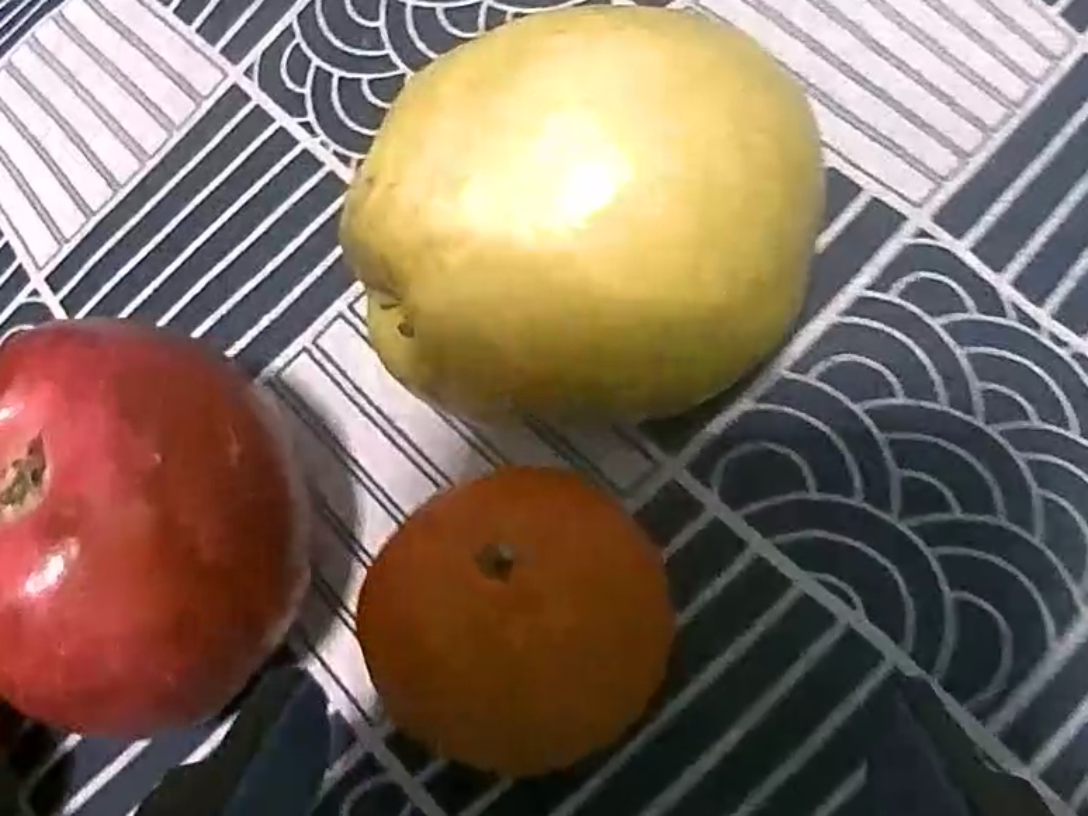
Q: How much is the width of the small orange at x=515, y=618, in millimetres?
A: 45 millimetres
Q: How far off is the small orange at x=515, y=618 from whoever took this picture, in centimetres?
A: 11.1 centimetres
